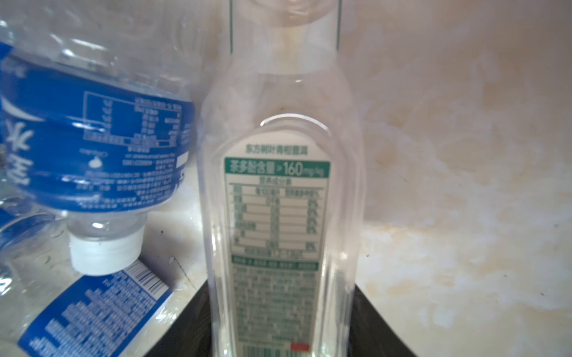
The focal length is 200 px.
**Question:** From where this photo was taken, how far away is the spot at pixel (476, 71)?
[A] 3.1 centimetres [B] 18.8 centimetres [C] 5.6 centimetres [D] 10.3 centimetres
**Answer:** D

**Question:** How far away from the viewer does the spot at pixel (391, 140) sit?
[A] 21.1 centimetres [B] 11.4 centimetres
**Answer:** B

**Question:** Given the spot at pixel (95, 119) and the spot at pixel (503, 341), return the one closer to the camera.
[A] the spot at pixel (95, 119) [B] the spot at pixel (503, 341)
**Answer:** A

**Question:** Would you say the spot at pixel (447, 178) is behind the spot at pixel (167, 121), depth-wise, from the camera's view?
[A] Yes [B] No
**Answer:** A

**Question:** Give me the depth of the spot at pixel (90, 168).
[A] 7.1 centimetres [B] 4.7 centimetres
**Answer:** A

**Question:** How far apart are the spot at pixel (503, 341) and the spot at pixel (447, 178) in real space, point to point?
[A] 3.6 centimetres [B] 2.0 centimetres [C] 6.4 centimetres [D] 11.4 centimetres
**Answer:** D

